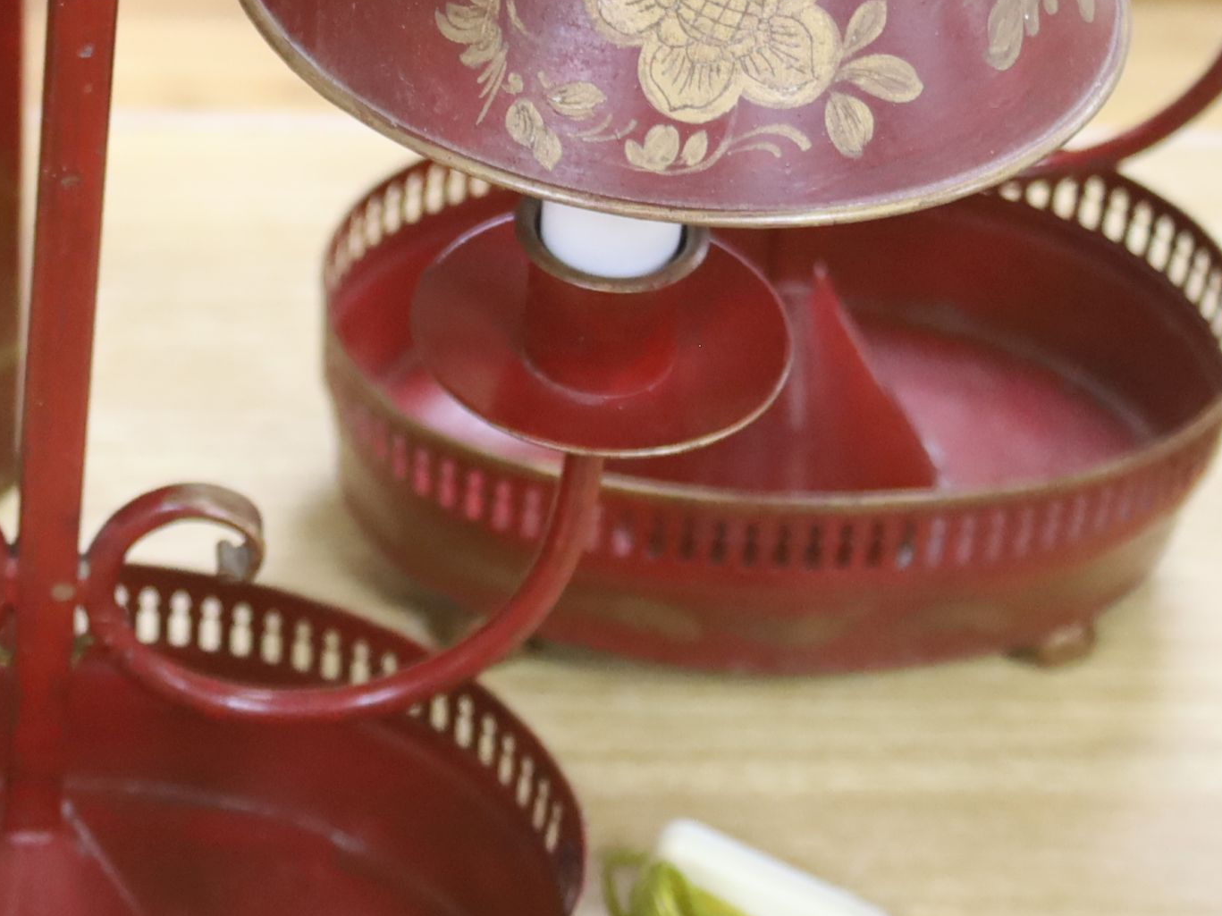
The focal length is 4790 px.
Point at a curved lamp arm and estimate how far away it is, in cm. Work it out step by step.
Pixel: (245, 567)
Endpoints: (89, 620), (567, 583)
Apparent span = sqrt((567 - 89)^2 + (620 - 583)^2) = 479 px
Actual span: about 8.6 cm
Depth = focal length * actual span / apparent span = 4790 * 8.6 / 479 = 86.0 cm
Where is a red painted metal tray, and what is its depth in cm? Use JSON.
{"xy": [784, 510], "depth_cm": 98.7}
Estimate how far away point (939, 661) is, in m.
1.032
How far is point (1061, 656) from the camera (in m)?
1.039
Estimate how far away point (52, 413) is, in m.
0.847
